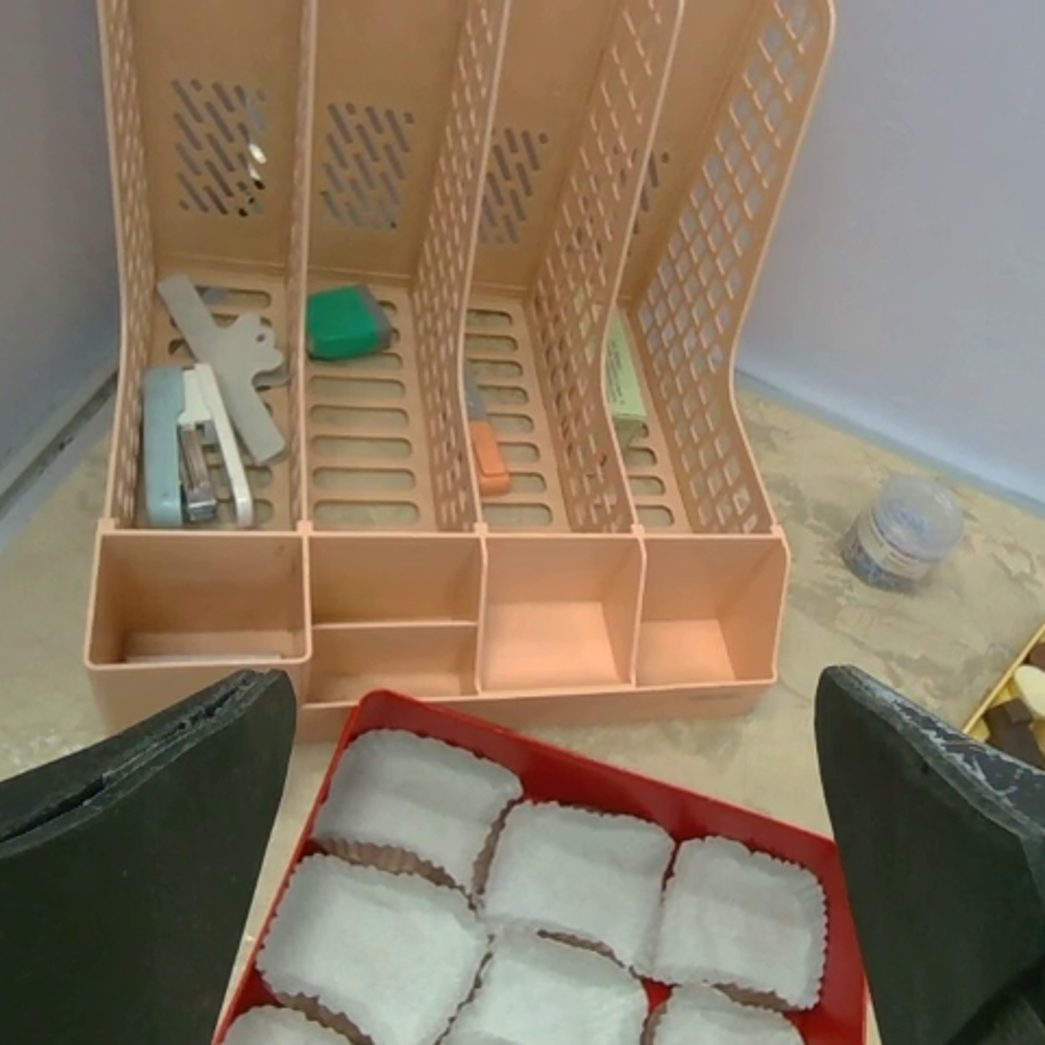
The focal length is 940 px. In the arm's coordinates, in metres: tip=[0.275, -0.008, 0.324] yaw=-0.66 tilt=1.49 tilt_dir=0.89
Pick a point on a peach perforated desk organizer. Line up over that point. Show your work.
Peach perforated desk organizer: pixel (608, 168)
Spot straight below the gripper: (362, 1036)
Gap right in the picture ≈ 0.056 m
Gap up in the picture ≈ 0.398 m
Picture right, in the arm's axes = (cos(yaw), sin(yaw)) = (cos(-0.66), sin(-0.66)) = (0.790, -0.613)
Picture up, in the arm's axes = (-sin(yaw), cos(yaw)) = (0.613, 0.790)
Move = gap right × picture right + gap up × picture up = 0.056 × (0.790, -0.613) + 0.398 × (0.613, 0.790) = (0.288, 0.280) m
Target = tip + move = (0.275, -0.008) + (0.288, 0.280) = (0.563, 0.272) m
Length of the move = √(0.288² + 0.280²) = 0.402 m
Lined up before moving (within 0.02 m)? 0.402 ≥ 0.02, so no
